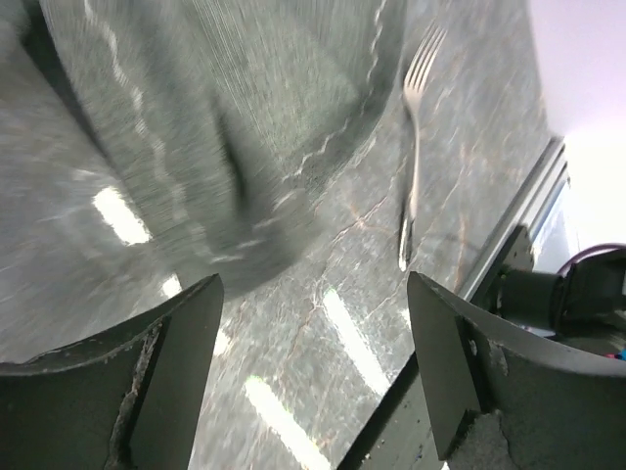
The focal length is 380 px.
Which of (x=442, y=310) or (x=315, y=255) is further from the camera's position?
(x=315, y=255)

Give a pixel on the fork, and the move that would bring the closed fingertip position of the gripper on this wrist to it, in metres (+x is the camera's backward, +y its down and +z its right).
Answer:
[414, 101], offset (-0.170, -0.131, 0.082)

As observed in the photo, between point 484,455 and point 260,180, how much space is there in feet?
0.576

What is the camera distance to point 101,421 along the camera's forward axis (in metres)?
0.068

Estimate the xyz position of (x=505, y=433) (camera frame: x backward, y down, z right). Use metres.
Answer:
(-0.073, 0.038, 0.036)

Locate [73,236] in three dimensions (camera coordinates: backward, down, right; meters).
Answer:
(-0.161, 0.000, -0.104)

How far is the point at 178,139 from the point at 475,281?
336mm

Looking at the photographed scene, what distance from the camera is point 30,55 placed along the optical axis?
0.485ft

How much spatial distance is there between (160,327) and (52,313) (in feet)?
0.311

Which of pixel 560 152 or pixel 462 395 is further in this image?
pixel 560 152

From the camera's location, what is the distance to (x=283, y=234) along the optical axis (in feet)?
0.774

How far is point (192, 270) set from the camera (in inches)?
7.76

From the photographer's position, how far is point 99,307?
169 millimetres

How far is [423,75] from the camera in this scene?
0.328m

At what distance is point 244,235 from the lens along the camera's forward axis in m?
0.217

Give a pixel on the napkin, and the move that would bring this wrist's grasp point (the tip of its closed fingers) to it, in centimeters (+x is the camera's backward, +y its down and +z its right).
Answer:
(225, 127), offset (-5.6, -7.7, -4.8)

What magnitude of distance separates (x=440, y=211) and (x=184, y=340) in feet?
0.977

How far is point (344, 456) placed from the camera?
0.285m

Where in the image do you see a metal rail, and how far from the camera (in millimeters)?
(528, 211), 505 millimeters

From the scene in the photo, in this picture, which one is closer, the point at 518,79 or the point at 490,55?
the point at 490,55
